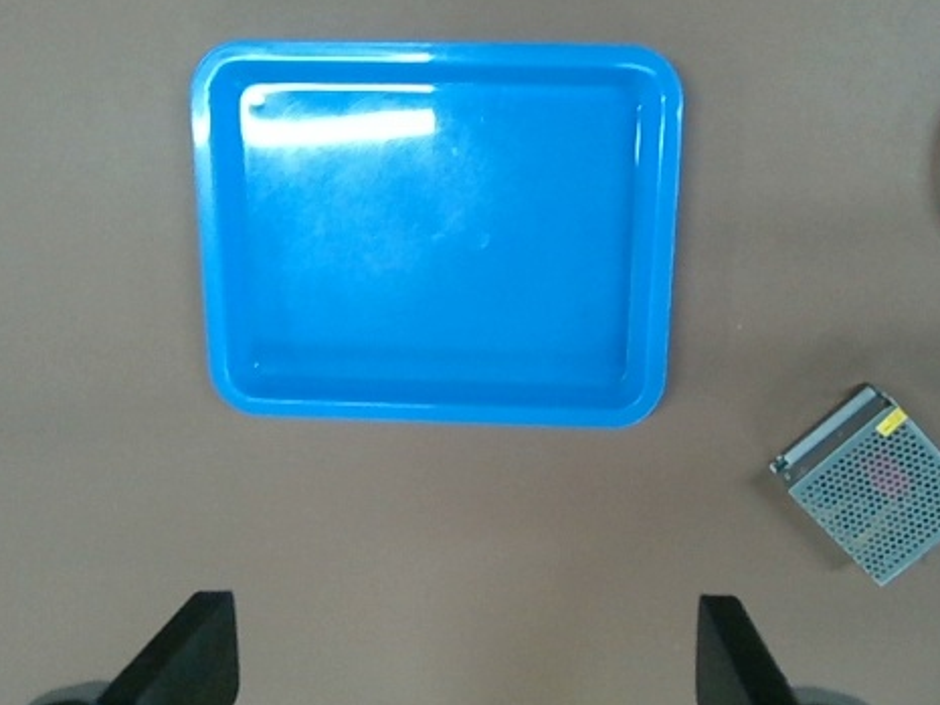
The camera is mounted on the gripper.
(1) What left-right shift would put the TCP in line with the blue tray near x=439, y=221 in centimeters?
Solution: 4.6 cm to the left
(2) How far ahead of your fingertips is the blue tray, counting only the way the gripper faces in centimeters?
Solution: 42.0 cm
